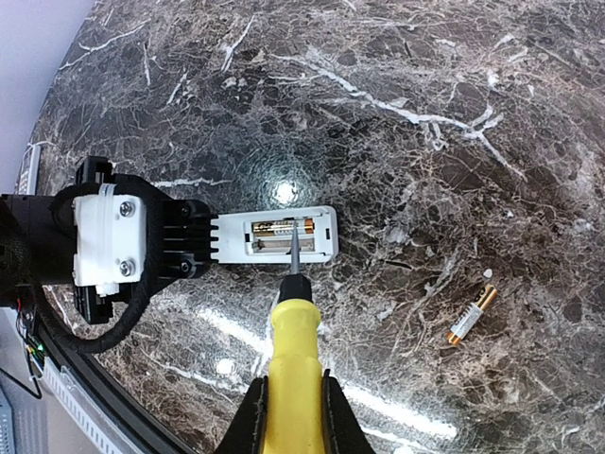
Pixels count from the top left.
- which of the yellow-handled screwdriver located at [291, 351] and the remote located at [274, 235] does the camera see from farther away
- the remote
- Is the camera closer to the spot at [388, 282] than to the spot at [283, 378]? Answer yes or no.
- no
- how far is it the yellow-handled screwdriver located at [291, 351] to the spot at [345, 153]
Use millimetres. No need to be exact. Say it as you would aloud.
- one hundred sixty-one millimetres
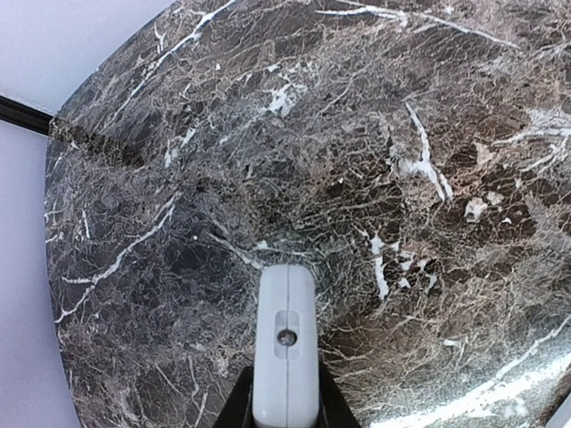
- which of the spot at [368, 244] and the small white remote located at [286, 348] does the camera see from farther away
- the spot at [368, 244]
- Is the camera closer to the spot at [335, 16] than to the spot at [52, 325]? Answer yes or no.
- yes
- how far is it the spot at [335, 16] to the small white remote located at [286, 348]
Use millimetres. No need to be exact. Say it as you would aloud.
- two hundred fifty-three millimetres
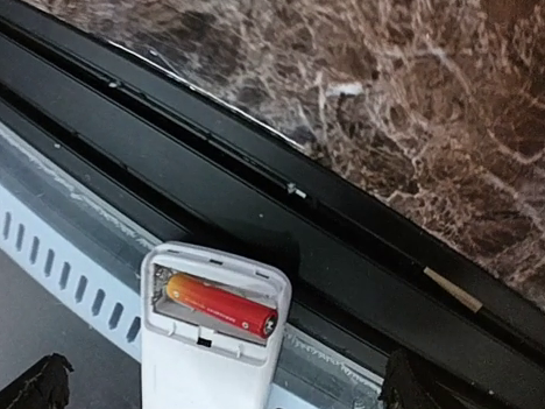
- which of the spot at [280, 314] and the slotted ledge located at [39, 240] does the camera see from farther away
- the slotted ledge located at [39, 240]
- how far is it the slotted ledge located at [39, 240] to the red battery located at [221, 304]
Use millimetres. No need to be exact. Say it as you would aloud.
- one hundred seven millimetres
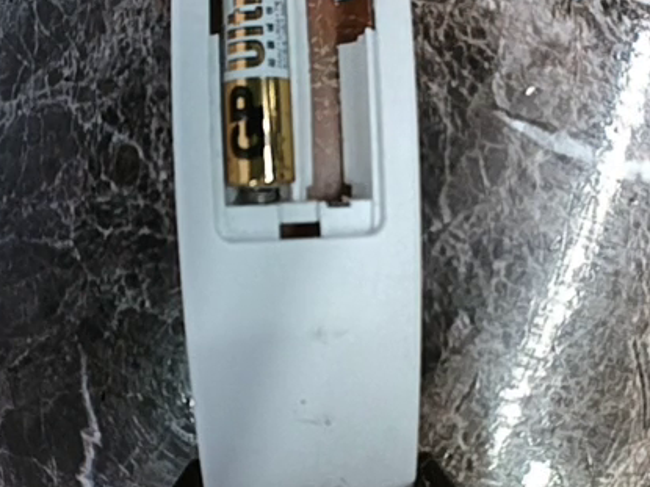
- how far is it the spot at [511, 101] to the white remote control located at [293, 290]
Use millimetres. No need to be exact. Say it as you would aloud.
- fifty-two millimetres
